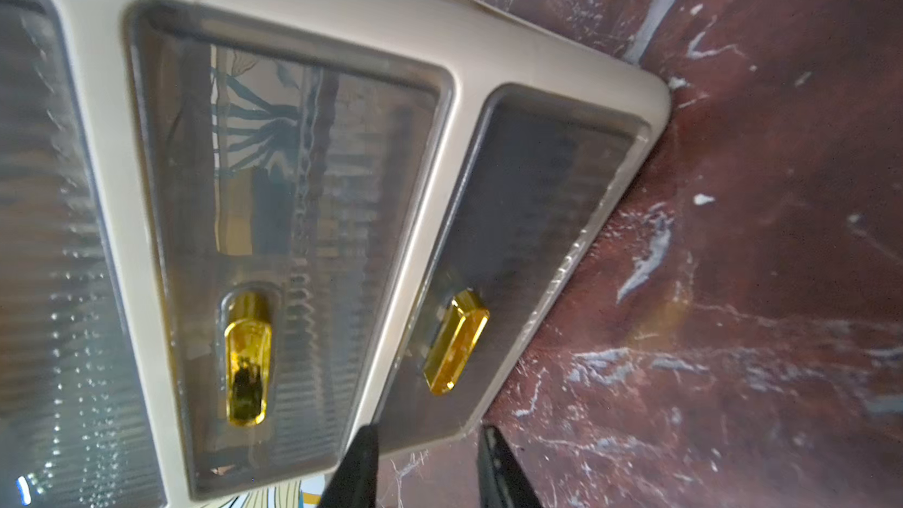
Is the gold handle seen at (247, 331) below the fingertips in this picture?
No.

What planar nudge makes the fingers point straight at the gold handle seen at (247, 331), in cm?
Translate 5.3 centimeters left and 1.6 centimeters up.

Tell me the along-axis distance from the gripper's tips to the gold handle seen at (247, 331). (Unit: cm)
2.2 centimeters ahead.

